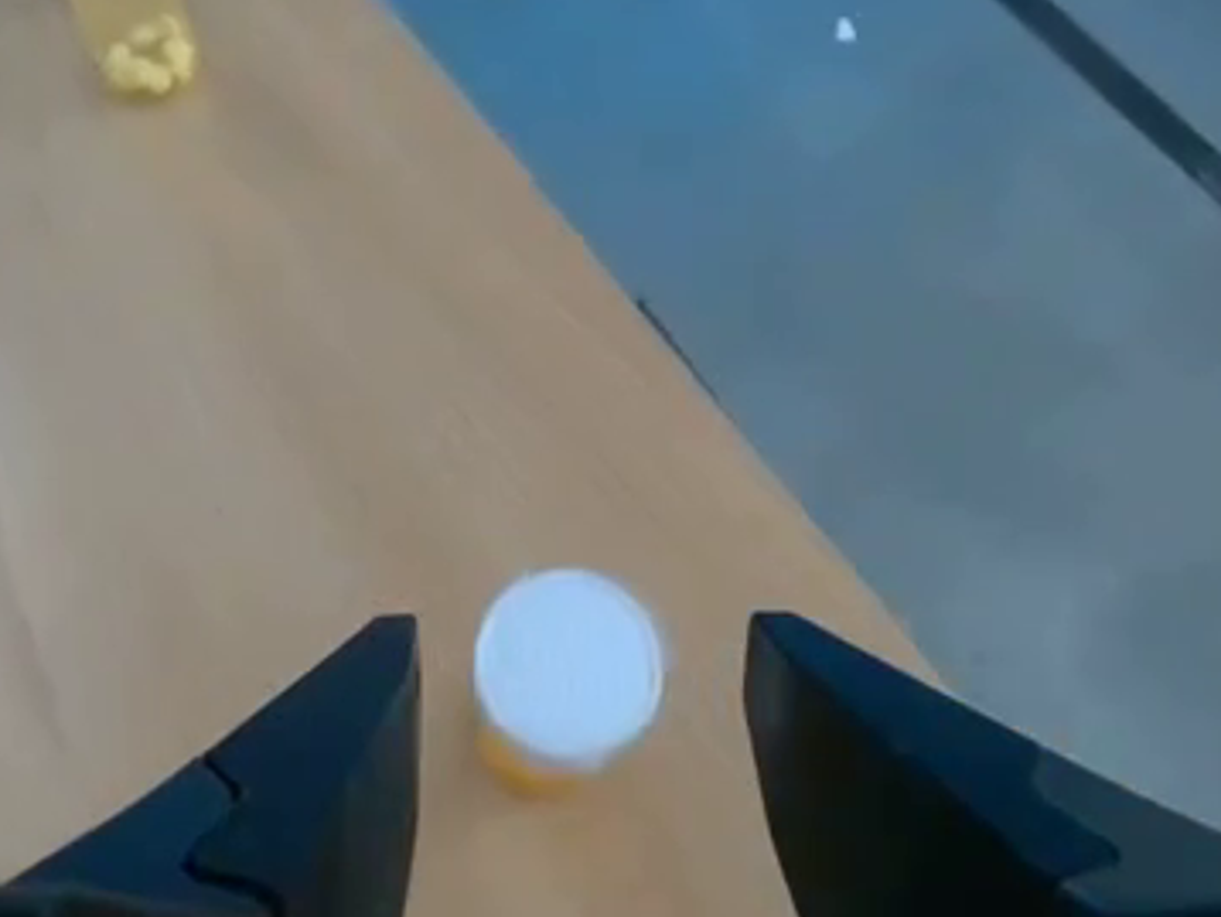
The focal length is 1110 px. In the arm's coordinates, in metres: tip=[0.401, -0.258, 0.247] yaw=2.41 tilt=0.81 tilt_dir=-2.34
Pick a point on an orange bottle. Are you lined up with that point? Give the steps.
Orange bottle: at (564, 690)
Going straight down, the gripper lands at: (566, 742)
Offset right in the image ≈ 0.000 m
Offset up in the image ≈ 0.007 m
Image right, in the arm's axes = (cos(yaw), sin(yaw)) = (cos(2.41), sin(2.41)) = (-0.744, 0.668)
Image up, in the arm's axes = (-sin(yaw), cos(yaw)) = (-0.668, -0.744)
Move = offset right · image right + offset up · image up = 0.000 · (-0.744, 0.668) + 0.007 · (-0.668, -0.744) = (-0.005, -0.005) m
New position = tip + move = (0.401, -0.258) + (-0.005, -0.005) = (0.396, -0.263) m
Distance to move = √((-0.005)² + (-0.005)²) = 0.007 m
Lined up (within 0.02 m)? 0.007 < 0.02, so yes
